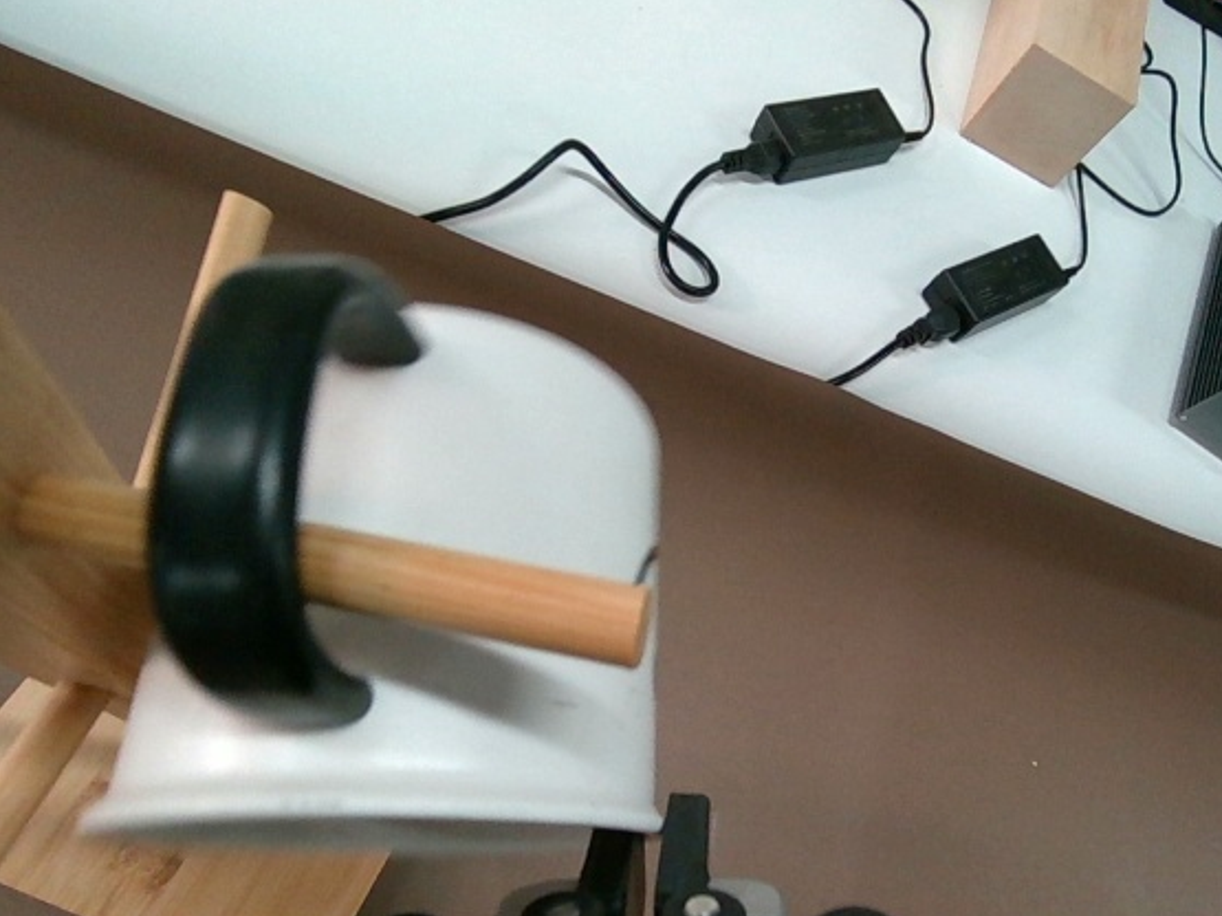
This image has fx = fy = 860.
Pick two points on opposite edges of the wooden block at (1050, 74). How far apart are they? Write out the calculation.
Real size: about 13.6 cm
Opposite edges: (978, 57), (1136, 95)
Size in pixels = sqrt((1136 - 978)^2 + (95 - 57)^2) = 163 px
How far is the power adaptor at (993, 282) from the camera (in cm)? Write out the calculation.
Real size: about 4.9 cm
Opposite edges: (982, 255), (1008, 316)
Size in pixels = sqrt((1008 - 982)^2 + (316 - 255)^2) = 66 px
Distance from the camera = focal length * real size / size in pixels = 860 * 4.9 / 66 = 63.8 cm
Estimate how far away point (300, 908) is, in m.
0.348
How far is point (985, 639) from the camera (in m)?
0.521
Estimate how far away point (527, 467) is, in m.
0.123
